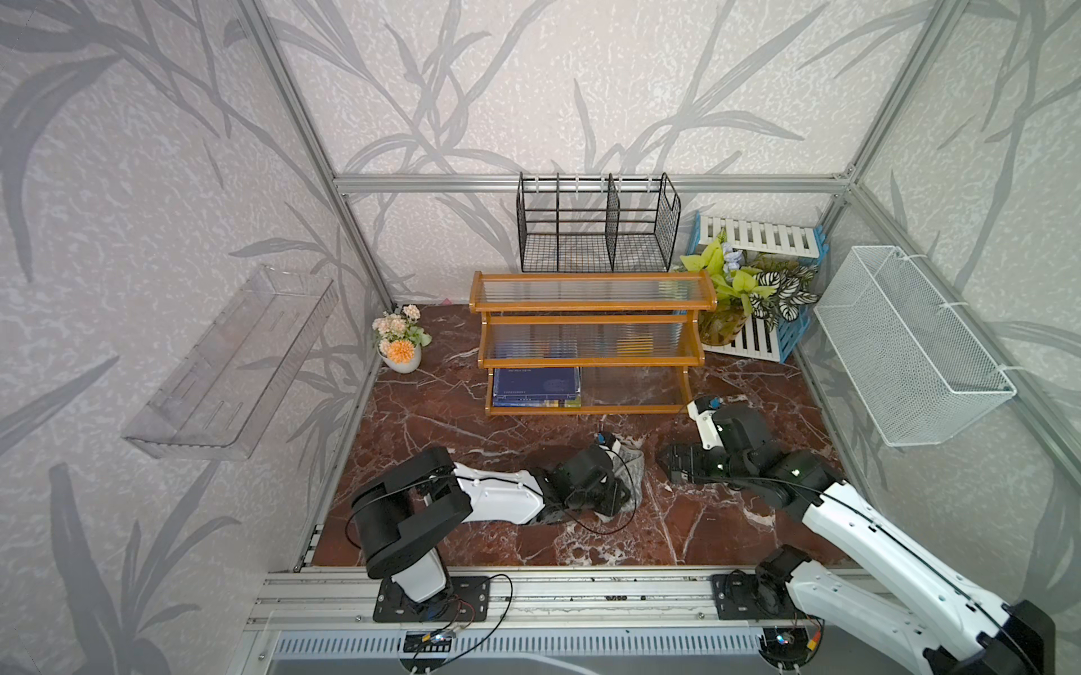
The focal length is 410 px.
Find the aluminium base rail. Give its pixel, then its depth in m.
(689, 594), 0.768 m
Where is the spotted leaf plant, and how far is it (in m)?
(791, 293), 0.899 m
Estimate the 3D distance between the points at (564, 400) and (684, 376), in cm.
30.2
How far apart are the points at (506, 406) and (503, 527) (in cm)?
26.9
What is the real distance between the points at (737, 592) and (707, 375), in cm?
49.0
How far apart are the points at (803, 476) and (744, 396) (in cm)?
51.6
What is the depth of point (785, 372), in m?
1.08
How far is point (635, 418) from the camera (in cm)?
99.7
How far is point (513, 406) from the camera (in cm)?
98.6
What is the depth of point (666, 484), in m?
0.89
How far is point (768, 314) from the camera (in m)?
0.89
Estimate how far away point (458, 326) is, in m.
1.18
